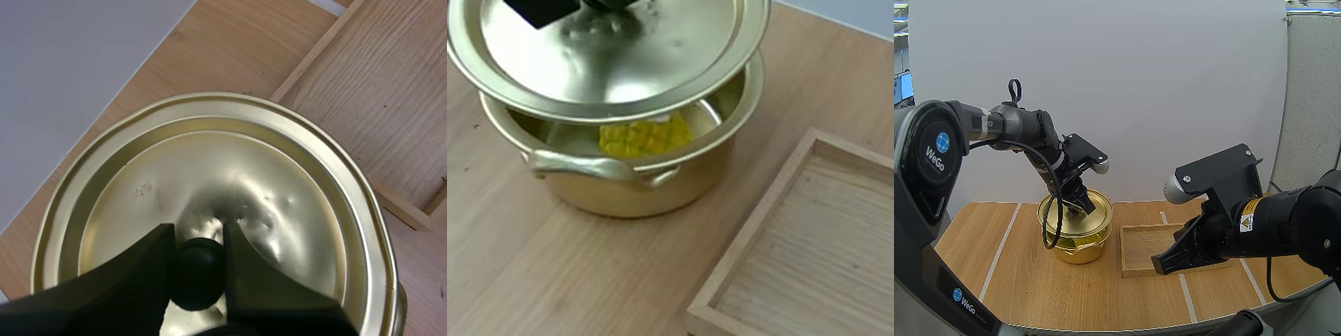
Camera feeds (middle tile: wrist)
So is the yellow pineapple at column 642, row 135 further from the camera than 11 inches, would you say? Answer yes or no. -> yes
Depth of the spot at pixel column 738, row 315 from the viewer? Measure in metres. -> 0.35 metres
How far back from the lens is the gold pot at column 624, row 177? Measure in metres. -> 0.34 metres
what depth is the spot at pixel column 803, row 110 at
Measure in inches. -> 18 inches
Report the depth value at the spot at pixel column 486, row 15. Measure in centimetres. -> 36 centimetres
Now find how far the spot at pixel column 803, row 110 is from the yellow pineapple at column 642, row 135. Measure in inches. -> 6 inches
